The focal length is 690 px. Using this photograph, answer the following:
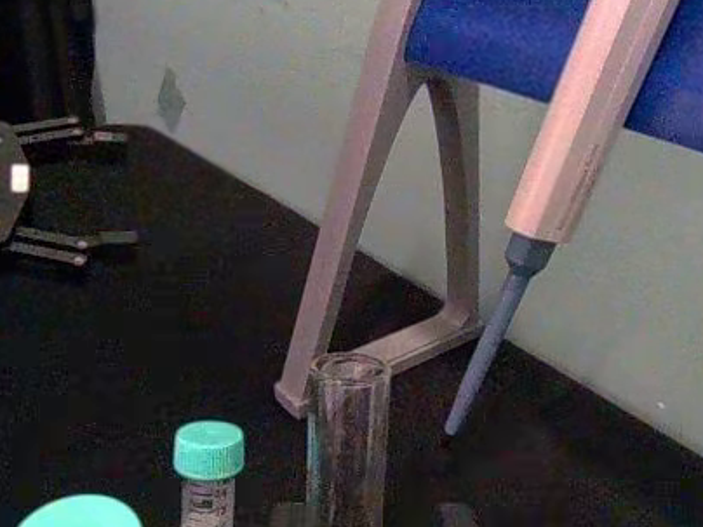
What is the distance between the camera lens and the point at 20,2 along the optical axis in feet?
2.76

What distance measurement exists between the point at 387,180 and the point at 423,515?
287 millimetres

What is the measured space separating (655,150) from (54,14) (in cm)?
76.3

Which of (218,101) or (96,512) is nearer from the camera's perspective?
(96,512)

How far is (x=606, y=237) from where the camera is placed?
1.361 feet

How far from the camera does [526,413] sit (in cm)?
42.0

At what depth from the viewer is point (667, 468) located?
1.259 ft

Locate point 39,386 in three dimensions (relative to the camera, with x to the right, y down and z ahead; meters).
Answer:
(-0.189, 0.075, 0.405)

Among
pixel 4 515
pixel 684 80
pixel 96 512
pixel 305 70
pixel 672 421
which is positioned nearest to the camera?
pixel 96 512

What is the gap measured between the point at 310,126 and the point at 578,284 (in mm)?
285

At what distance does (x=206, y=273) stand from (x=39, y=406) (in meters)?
0.18

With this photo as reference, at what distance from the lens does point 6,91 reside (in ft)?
2.90

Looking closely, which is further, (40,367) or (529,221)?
(40,367)

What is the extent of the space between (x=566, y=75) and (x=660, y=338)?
0.22 metres

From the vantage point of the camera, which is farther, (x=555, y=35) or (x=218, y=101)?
(x=218, y=101)

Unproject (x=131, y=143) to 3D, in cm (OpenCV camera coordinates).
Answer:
(-25.3, -13.7, 79.5)

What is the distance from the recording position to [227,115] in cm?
71.8

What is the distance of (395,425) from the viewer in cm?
40.3

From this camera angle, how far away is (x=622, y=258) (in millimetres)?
410

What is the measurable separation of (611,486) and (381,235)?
279 mm

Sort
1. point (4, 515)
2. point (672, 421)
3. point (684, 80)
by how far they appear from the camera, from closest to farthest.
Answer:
1. point (684, 80)
2. point (4, 515)
3. point (672, 421)

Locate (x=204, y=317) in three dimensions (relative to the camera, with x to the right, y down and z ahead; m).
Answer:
(-0.105, 0.039, 0.488)

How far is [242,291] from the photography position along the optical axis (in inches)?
20.65
